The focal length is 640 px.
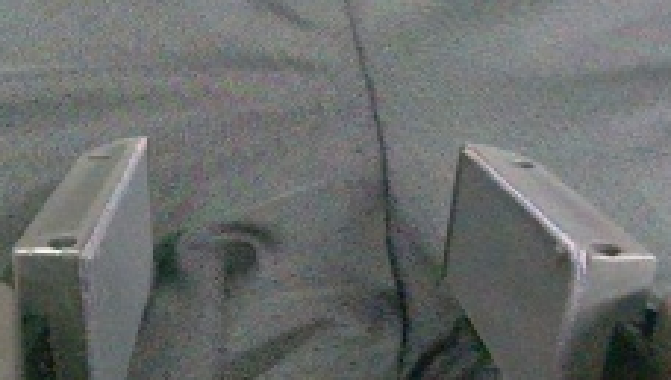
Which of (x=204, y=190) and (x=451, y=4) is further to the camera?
(x=451, y=4)

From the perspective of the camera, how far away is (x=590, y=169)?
13.5cm

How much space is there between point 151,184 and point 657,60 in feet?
0.400

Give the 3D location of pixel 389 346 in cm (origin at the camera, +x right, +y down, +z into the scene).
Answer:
(0.8, 2.3, 9.8)

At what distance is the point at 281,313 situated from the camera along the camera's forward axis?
0.352 ft

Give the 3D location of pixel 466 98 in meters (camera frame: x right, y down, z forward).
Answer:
(0.027, -0.020, 0.140)

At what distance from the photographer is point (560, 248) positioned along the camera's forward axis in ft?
0.245

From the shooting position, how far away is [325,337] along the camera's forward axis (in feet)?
0.353

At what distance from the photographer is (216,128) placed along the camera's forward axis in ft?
0.395

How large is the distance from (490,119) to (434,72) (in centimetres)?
1.6

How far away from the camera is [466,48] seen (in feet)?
0.484

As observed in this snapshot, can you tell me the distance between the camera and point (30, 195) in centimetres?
10.4

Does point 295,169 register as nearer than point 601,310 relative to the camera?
No

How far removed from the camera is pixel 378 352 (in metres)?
0.097

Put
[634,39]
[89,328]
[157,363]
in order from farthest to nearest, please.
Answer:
[634,39] → [157,363] → [89,328]

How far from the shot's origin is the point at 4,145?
4.20 inches

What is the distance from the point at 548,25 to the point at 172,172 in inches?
3.83

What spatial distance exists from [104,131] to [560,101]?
98 millimetres

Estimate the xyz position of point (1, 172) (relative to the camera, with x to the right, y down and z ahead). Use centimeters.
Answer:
(-5.8, -0.3, 10.4)

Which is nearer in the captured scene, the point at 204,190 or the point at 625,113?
the point at 204,190

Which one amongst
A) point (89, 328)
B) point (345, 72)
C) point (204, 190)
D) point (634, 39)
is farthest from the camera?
point (634, 39)

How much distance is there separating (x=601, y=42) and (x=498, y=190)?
0.089m
